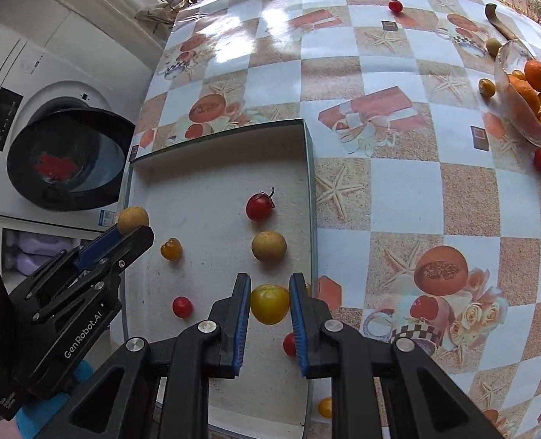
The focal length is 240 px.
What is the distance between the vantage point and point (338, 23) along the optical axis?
221mm

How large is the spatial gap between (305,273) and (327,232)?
39 mm

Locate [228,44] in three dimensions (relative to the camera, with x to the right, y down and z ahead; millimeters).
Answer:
(-60, -255, 274)

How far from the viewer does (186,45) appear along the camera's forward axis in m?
0.312

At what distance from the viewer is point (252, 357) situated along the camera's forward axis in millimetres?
196

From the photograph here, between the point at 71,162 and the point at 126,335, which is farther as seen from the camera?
the point at 71,162

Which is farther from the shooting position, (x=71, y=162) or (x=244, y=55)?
(x=71, y=162)

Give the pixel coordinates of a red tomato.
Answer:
(395,6)

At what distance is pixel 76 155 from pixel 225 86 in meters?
0.810

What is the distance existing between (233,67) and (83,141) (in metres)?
0.810

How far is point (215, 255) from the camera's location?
0.224 metres

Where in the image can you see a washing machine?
[61,158]

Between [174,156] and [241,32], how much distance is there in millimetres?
219

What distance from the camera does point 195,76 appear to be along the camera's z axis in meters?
0.283

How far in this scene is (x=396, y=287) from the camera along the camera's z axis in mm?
169

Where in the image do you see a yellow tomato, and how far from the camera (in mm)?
(269, 304), 118 mm

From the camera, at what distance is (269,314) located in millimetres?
118

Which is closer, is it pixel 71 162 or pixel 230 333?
pixel 230 333

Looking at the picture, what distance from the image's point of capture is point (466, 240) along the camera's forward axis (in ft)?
0.499

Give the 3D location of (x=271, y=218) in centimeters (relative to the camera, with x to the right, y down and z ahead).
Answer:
(0.1, -0.1, 21.1)
